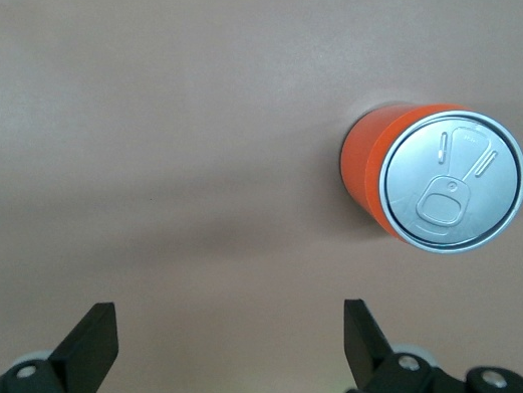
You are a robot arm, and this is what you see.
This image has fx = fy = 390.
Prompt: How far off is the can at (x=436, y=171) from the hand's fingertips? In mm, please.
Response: Approximately 353 millimetres.

